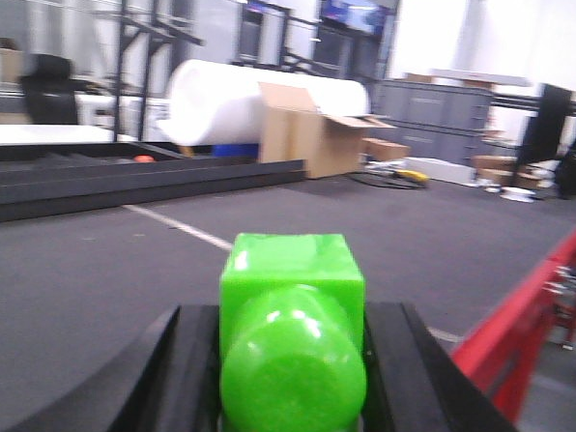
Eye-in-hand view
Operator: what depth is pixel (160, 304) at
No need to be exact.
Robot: 744mm
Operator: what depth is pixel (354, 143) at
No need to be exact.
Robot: 2080mm
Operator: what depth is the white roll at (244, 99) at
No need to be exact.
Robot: 2021mm
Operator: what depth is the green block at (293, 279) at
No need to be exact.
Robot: 103mm
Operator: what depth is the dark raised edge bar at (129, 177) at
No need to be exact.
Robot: 1233mm
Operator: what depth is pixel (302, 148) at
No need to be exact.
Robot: 1858mm
